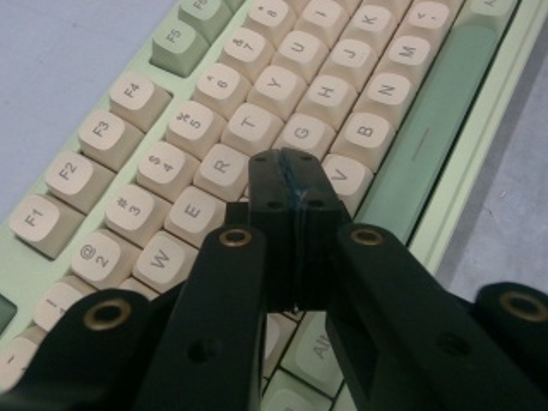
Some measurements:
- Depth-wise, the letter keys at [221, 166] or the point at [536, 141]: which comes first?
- the letter keys at [221, 166]
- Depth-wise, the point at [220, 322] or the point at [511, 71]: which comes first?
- the point at [220, 322]
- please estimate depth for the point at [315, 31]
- approximately 14.7 cm
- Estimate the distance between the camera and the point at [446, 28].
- approximately 14.4 cm
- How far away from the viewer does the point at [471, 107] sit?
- approximately 13.8 cm
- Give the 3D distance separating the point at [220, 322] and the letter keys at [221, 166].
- approximately 7.8 cm
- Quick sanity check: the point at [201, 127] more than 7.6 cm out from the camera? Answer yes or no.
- yes
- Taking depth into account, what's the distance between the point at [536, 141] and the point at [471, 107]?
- approximately 3.6 cm
